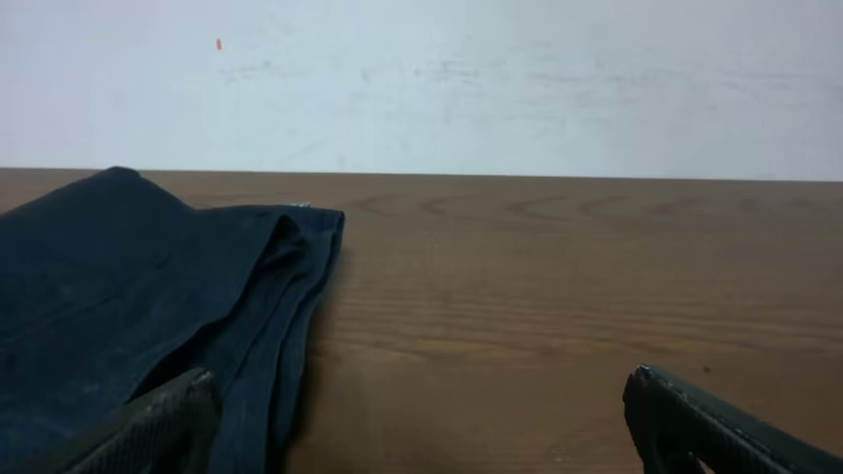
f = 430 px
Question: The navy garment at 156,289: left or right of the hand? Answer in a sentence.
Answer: I'd say left.

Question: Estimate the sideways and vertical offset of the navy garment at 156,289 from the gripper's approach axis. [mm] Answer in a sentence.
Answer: It's 169 mm to the left and 75 mm down in the gripper's frame.

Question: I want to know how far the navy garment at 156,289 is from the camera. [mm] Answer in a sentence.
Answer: I'd say 268 mm.

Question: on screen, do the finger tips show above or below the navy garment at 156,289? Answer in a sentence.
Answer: The finger tips appear below the navy garment at 156,289 in the frame.

